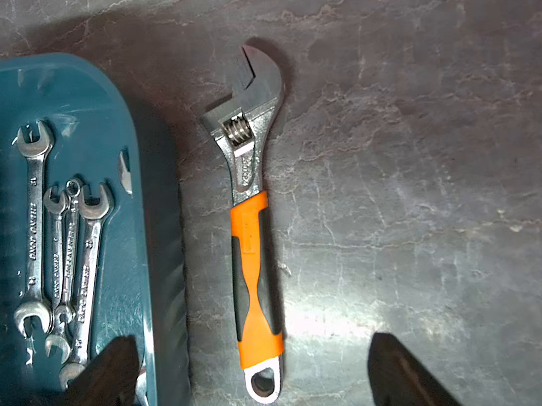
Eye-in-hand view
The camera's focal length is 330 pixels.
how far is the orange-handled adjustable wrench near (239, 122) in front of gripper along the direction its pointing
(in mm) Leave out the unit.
130
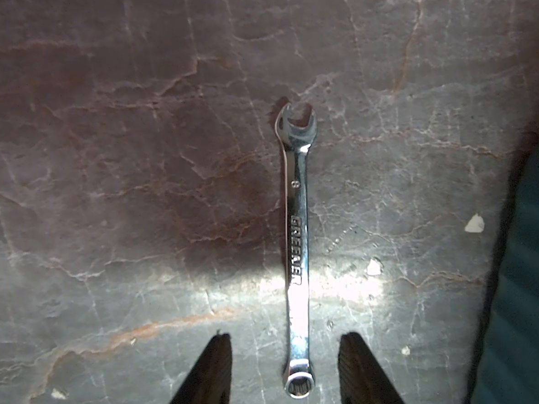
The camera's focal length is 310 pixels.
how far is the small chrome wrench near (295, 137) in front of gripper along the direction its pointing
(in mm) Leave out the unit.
51
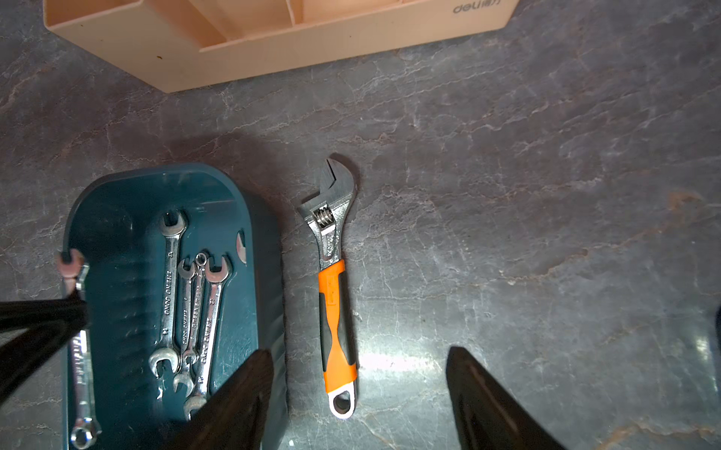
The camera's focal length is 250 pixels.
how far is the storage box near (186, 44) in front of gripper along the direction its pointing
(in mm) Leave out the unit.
173
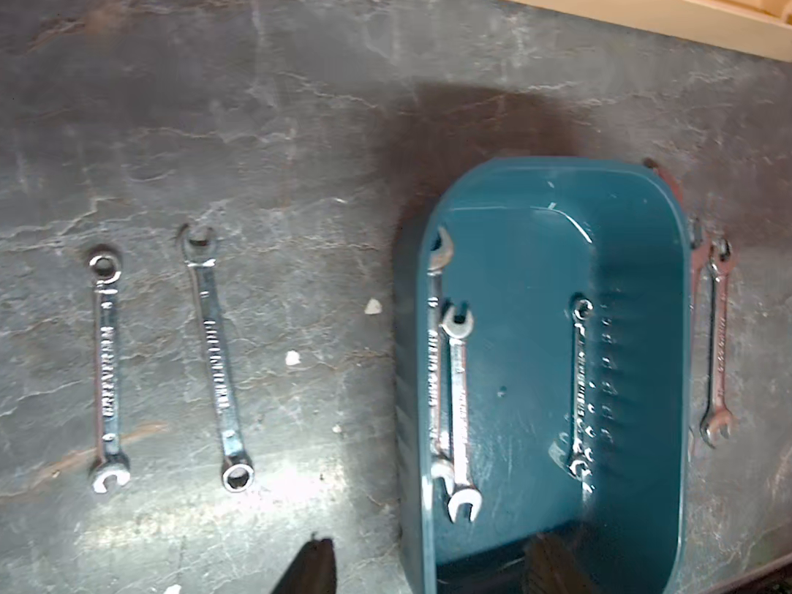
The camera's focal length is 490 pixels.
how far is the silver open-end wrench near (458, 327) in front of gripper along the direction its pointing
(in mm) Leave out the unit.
181
